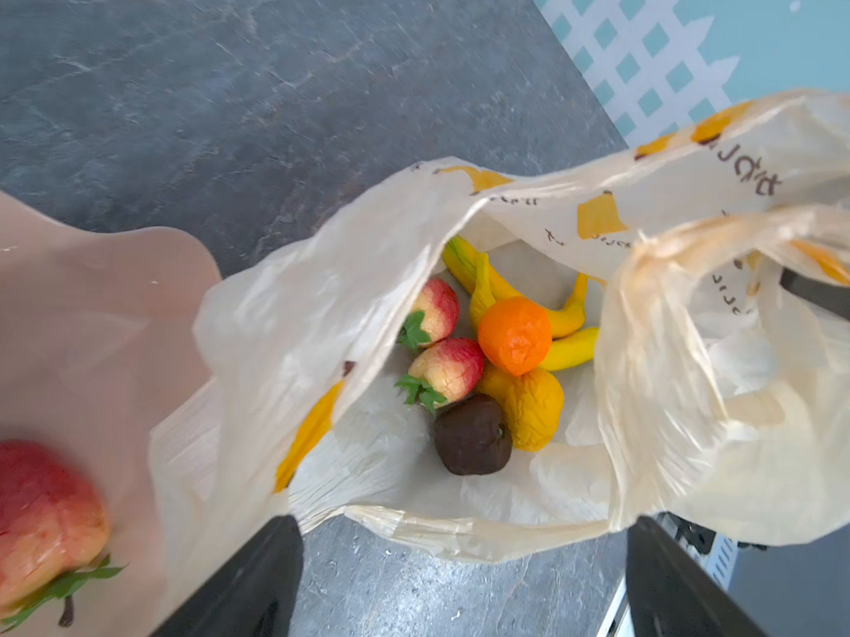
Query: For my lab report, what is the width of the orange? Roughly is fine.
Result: Approximately 0.06m
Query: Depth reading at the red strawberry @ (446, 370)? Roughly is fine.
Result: Approximately 0.30m
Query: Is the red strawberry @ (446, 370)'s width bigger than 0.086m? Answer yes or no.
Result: No
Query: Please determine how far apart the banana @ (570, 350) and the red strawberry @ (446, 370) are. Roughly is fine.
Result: Approximately 0.15m
